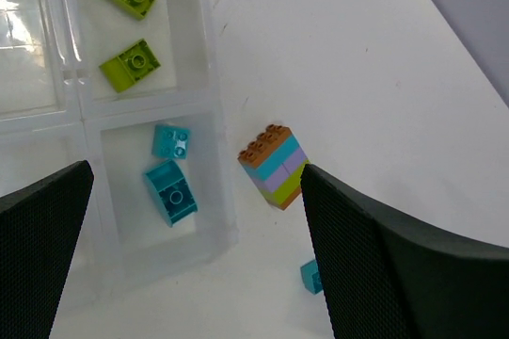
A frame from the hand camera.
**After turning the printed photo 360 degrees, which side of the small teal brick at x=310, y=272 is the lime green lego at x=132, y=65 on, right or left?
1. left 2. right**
1.

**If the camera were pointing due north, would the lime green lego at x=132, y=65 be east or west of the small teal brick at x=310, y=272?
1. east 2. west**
2.

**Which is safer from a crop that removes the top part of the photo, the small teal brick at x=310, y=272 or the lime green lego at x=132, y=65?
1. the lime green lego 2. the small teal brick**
2.

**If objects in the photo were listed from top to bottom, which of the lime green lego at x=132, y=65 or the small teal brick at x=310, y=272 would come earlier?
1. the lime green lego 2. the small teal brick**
1.

